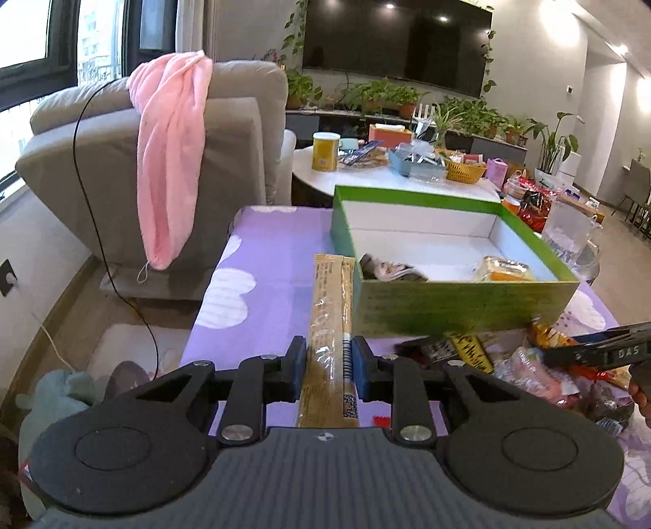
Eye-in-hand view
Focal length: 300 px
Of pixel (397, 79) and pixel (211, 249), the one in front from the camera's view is pixel (211, 249).
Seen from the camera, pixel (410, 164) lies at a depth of 90.8 centimetres.
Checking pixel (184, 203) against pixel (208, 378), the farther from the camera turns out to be pixel (184, 203).
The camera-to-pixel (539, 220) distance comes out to 89.5 centimetres.
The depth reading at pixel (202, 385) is 7.9 centimetres.
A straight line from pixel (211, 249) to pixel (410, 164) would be 65.6 centimetres long.
